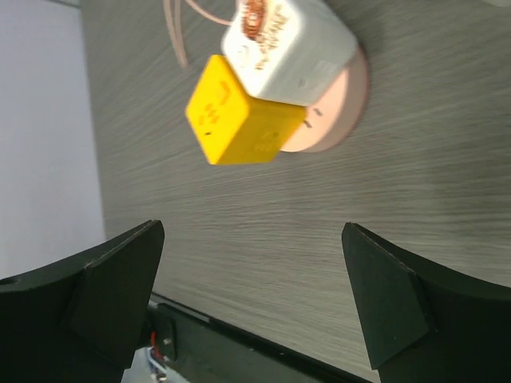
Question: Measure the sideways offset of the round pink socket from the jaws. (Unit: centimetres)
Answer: Right 6 centimetres.

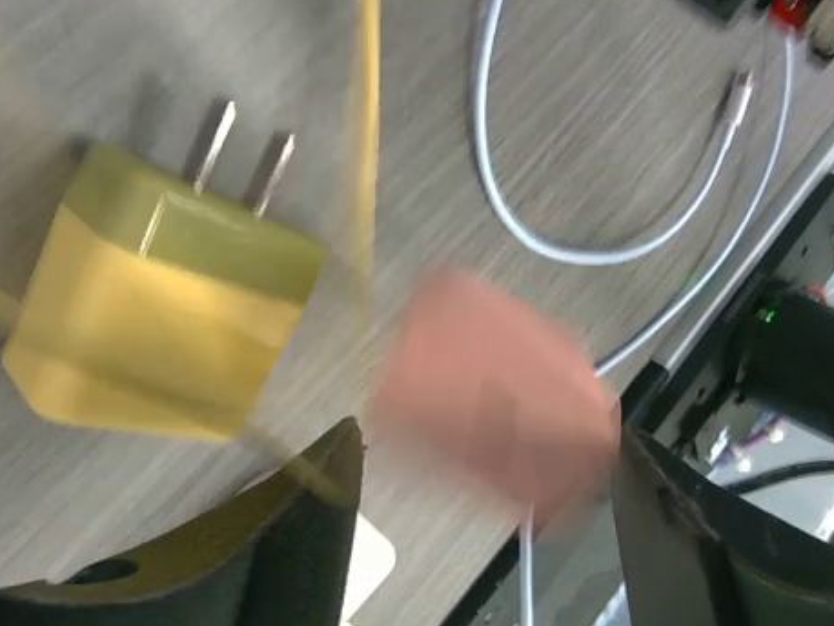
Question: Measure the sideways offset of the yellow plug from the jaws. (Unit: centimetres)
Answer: Left 5 centimetres.

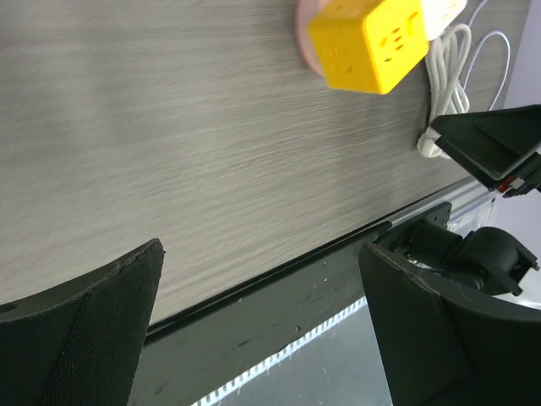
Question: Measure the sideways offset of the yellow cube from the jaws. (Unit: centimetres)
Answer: Right 7 centimetres.

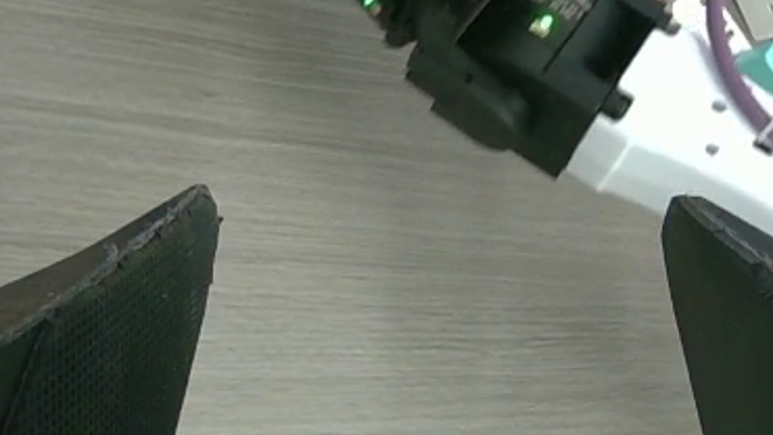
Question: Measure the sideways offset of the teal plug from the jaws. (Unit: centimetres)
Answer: Right 21 centimetres.

